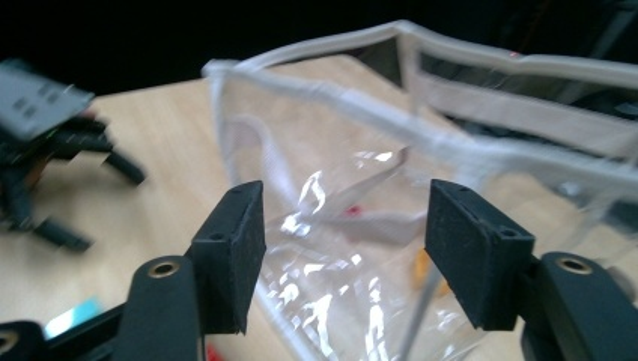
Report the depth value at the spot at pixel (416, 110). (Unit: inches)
11.7 in.

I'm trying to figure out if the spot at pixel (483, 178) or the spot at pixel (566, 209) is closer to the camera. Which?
The spot at pixel (483, 178).

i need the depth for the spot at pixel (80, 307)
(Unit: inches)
8.7 in.

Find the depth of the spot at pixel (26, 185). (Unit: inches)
10.3 in.

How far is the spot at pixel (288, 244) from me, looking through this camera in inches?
12.4 in.

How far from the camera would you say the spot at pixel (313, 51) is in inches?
11.0 in.

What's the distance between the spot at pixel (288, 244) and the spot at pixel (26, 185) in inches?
8.7 in.

